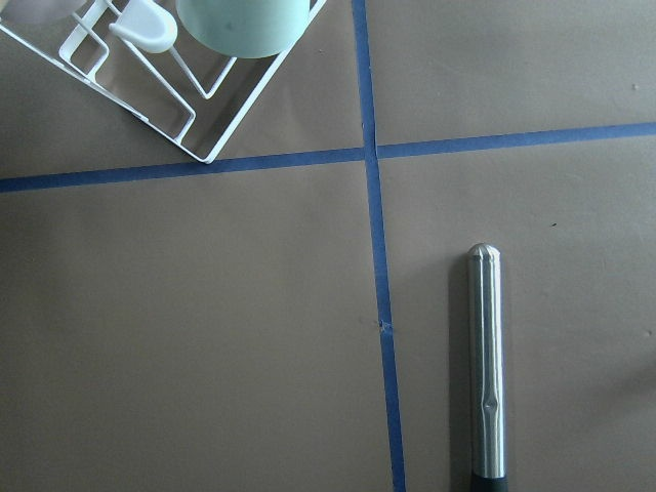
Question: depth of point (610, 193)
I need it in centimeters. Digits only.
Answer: 36.5

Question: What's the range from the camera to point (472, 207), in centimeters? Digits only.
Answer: 36.3

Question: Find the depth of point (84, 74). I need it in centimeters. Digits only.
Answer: 34.3

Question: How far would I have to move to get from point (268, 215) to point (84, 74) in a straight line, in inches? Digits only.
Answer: 6.5

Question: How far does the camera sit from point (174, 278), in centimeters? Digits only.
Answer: 36.0

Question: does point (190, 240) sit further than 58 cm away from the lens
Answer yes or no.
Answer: no

